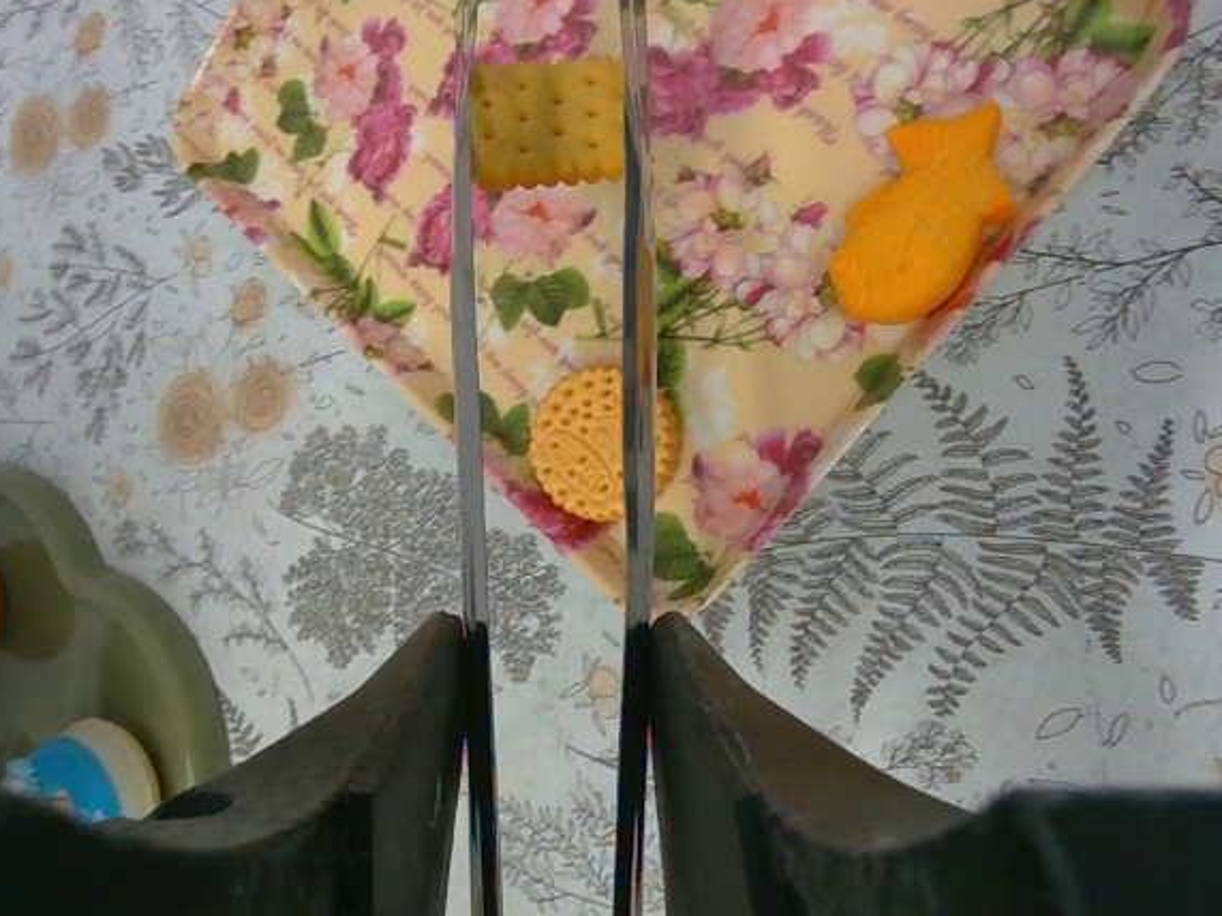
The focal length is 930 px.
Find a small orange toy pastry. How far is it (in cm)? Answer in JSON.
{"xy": [917, 225], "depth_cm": 23.5}
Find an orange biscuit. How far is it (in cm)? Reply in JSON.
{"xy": [576, 433], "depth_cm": 28.6}
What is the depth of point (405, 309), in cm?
33.2
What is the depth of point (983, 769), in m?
0.245
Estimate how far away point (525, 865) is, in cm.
30.7
